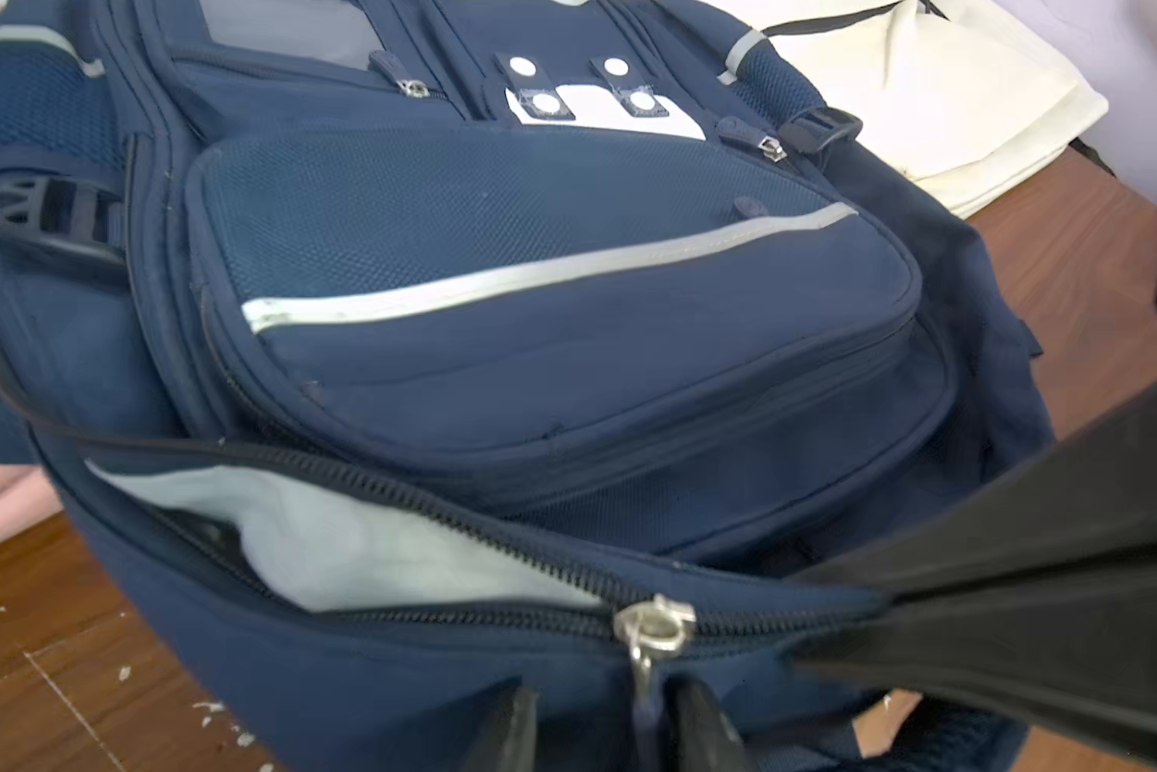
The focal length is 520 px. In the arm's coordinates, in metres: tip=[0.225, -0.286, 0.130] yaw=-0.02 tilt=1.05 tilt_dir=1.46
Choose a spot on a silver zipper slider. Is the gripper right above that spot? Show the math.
Silver zipper slider: pixel (654, 620)
Going straight down, the gripper lands at: (594, 665)
Offset right in the picture: about 0.008 m
Offset up in the picture: about 0.005 m
Picture right, in the arm's axes = (cos(yaw), sin(yaw)) = (cos(-0.02), sin(-0.02)) = (1.000, -0.020)
Picture up, in the arm's axes = (-sin(yaw), cos(yaw)) = (0.020, 1.000)
Move = offset right * picture right + offset up * picture up = 0.008 * (1.000, -0.020) + 0.005 * (0.020, 1.000) = (0.008, 0.005) m
New position = tip + move = (0.225, -0.286) + (0.008, 0.005) = (0.233, -0.281) m
Distance to move = sqrt(0.008^2 + 0.005^2) = 0.009 m
Lined up (within 0.02 m)? 0.009 < 0.02, so yes
